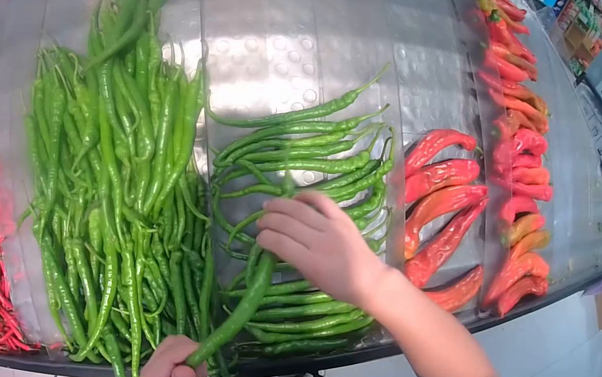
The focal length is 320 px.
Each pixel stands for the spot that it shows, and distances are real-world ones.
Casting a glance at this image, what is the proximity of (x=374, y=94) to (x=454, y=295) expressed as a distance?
0.395 metres

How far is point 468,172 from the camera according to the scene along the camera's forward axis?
54.5cm

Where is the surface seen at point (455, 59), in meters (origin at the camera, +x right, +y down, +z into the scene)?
(0.326, -0.279, 0.566)

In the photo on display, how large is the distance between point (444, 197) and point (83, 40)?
695mm

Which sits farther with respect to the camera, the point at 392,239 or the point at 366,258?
the point at 392,239

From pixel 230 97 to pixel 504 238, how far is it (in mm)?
558

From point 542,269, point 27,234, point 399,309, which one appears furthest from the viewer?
point 542,269

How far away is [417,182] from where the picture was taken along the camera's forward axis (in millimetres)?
531

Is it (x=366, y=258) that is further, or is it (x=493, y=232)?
(x=493, y=232)

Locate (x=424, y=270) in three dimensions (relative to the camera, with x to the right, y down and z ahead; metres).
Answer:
(0.210, 0.130, 0.488)

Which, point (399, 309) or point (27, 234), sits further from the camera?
point (27, 234)

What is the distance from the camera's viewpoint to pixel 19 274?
40.1cm

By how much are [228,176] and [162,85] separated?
17.3 centimetres

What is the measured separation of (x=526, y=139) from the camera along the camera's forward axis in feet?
1.847

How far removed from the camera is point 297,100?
1.666 ft

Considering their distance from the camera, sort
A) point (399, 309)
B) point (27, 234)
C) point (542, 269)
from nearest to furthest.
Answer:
point (399, 309), point (27, 234), point (542, 269)

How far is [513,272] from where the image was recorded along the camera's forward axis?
0.547 m

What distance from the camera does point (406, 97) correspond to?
54.8 centimetres

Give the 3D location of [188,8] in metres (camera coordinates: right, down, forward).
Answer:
(-0.177, -0.319, 0.454)

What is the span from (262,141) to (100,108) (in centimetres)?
24.2

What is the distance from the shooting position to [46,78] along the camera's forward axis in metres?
0.385

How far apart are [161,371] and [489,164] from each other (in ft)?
2.100

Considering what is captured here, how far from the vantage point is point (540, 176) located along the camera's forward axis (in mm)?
594
